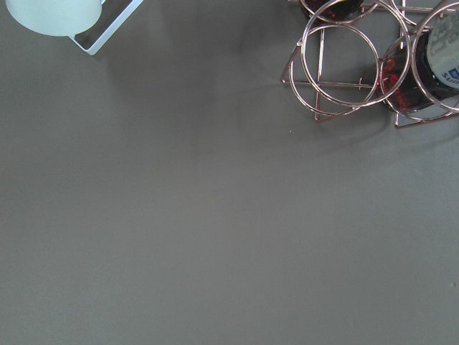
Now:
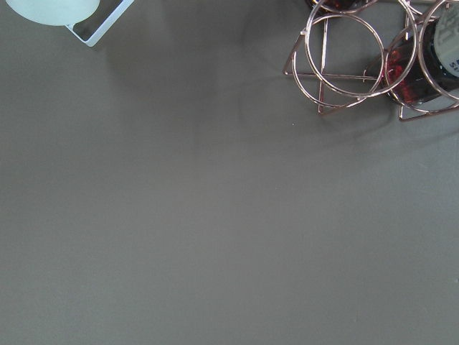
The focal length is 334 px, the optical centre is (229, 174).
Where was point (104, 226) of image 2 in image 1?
[104, 231]
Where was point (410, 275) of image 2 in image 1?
[406, 280]
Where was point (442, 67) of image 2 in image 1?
[434, 77]
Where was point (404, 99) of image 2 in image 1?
[399, 107]
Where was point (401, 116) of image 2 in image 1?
[396, 123]
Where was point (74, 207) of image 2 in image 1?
[75, 213]
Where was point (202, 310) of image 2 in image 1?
[201, 315]
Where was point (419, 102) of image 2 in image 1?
[414, 110]
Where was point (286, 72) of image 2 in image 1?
[283, 80]
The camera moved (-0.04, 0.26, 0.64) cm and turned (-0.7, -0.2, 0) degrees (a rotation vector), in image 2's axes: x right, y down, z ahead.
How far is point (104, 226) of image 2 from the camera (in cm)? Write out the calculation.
In image 1: (104, 231)
Lens distortion: small
With the camera's turn undone = (104, 231) rotated by (0.7, 0.2, 0) degrees = (106, 227)
Disparity in x = 106 - 104 = 2 px, too small to triangulate
Estimated depth ~ 37.8 cm
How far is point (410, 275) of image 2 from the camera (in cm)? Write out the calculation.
In image 1: (406, 280)
Lens distortion: small
With the camera's turn undone = (406, 280) rotated by (0.7, 0.2, 0) degrees = (407, 276)
Disparity in x = 407 - 410 = -3 px, too small to triangulate
Estimated depth ~ 38.1 cm
